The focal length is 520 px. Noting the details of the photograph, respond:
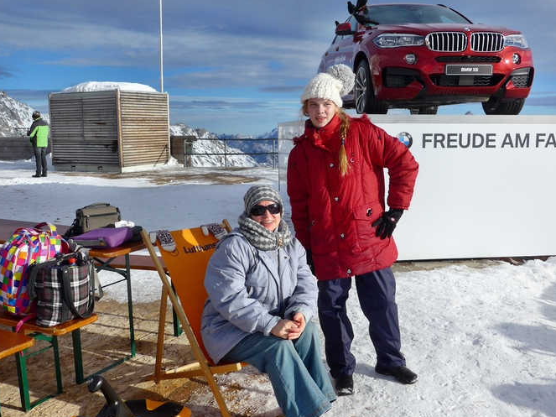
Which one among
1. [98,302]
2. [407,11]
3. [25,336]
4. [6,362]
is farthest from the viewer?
[407,11]

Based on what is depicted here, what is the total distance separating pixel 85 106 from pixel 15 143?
21.6ft

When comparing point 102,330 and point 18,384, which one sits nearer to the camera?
point 18,384

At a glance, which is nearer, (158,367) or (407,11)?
(158,367)

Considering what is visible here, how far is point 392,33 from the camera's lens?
19.2ft

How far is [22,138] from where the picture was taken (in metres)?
21.7

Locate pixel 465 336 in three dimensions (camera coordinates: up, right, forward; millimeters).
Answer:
(-945, 1392, 3814)

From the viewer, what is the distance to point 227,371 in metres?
2.60

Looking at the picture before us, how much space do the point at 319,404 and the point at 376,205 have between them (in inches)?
46.6

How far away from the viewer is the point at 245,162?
24.2m

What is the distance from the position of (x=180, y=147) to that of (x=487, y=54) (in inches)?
598

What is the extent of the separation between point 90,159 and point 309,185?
15837 millimetres

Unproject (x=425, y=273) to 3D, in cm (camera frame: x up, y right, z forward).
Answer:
(-69, 155, 540)

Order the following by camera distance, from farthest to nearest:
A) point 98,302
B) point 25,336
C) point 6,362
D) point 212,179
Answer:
point 212,179, point 98,302, point 6,362, point 25,336

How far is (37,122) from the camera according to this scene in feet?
49.2

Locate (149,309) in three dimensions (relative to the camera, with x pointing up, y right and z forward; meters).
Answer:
(-0.88, -1.13, 4.56)

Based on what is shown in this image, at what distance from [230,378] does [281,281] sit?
874 mm

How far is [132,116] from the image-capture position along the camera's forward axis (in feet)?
56.8

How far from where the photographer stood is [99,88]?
19.0m

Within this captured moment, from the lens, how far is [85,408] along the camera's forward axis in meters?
2.98

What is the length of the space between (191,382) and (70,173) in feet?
50.0

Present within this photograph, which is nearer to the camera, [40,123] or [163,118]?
[40,123]

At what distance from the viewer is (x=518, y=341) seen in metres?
3.71
